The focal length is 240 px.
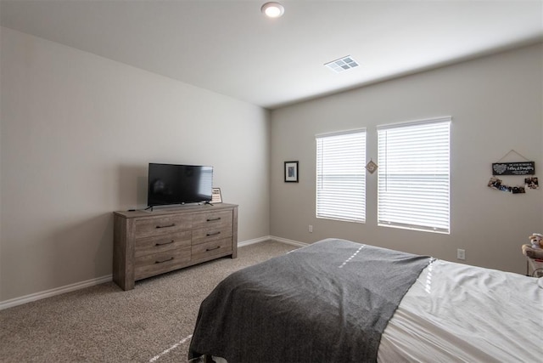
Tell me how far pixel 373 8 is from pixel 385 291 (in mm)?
2232

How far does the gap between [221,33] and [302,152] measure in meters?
2.59

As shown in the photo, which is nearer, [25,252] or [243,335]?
[243,335]

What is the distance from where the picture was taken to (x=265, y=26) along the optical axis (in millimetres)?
2314

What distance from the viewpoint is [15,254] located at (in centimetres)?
240

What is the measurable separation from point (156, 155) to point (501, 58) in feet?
14.5

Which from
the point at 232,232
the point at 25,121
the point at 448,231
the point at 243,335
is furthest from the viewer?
the point at 232,232

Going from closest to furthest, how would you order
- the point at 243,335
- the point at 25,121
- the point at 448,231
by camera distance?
the point at 243,335
the point at 25,121
the point at 448,231

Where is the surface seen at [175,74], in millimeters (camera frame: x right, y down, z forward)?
(-1359, -1508, 3391)

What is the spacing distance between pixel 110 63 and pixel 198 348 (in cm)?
329

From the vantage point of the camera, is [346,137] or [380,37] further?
[346,137]

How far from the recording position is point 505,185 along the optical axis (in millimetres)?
2703

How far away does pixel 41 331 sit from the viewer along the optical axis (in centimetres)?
198

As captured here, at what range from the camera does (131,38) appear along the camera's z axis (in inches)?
99.5

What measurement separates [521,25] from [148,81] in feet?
13.8

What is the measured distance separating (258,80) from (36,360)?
3.63m

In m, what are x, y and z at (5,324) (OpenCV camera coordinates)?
(-2.29, 1.23, 2.07)

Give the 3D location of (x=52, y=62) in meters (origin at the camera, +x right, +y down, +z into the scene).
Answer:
(-2.37, -1.28, 2.60)

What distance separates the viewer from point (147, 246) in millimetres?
2852

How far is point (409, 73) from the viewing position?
10.8ft

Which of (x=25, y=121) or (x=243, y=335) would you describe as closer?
(x=243, y=335)

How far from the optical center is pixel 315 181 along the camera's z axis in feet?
14.4

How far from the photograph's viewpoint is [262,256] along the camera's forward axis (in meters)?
3.95
